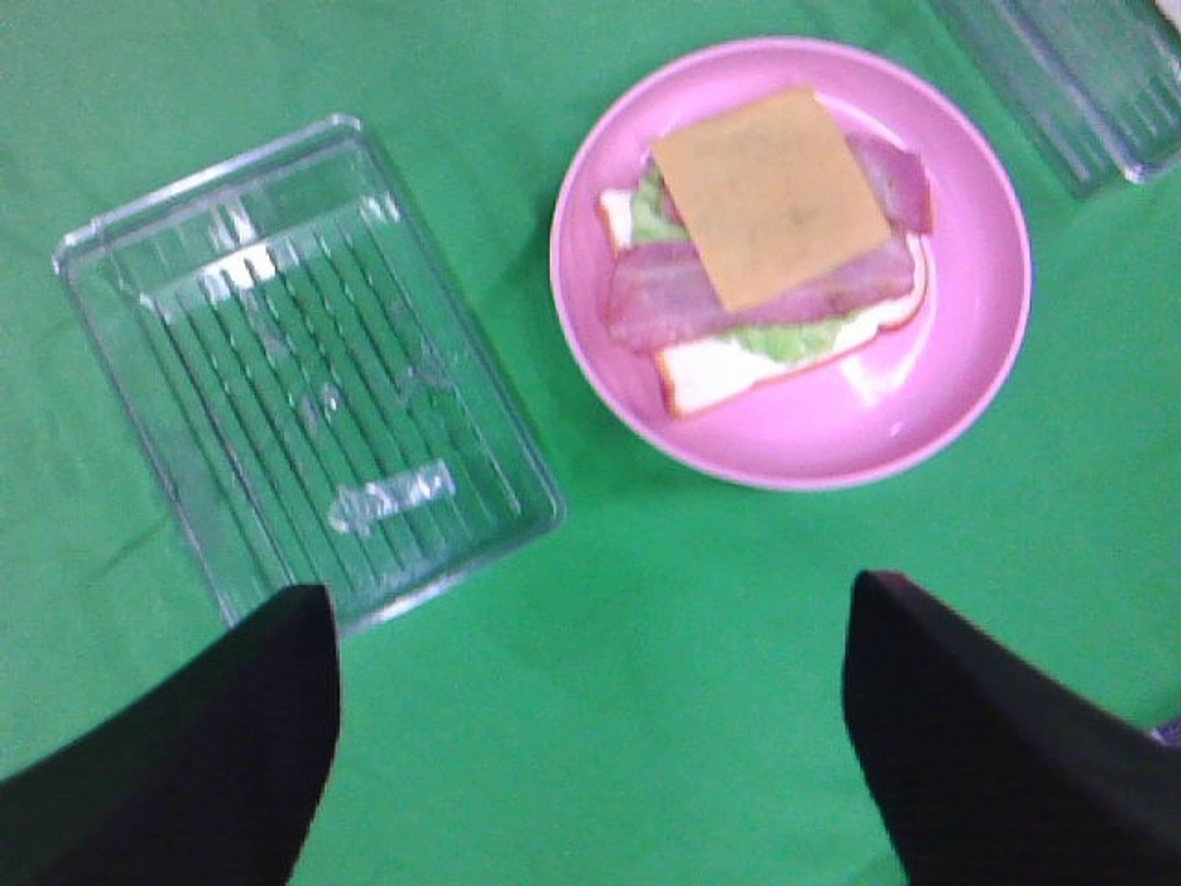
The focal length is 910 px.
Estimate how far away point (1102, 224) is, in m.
0.44
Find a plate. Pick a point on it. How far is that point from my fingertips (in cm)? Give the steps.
Where the fingertips would meet: at (586, 641), depth ≈ 12.1 cm
Plate: at (862, 416), depth ≈ 41.0 cm
Ahead = object depth - fingertip depth = 41.0 - 12.1 = 28.9 cm
Right of the fingertips ≈ 12.4 cm
Down from the fingertips ≈ -2.5 cm
Distance = √(ahead² + right² + down²) = √(28.9² + 12.4² + (-2.5)²) = 31.5 cm
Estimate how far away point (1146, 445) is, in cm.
42.1
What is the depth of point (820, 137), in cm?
40.3
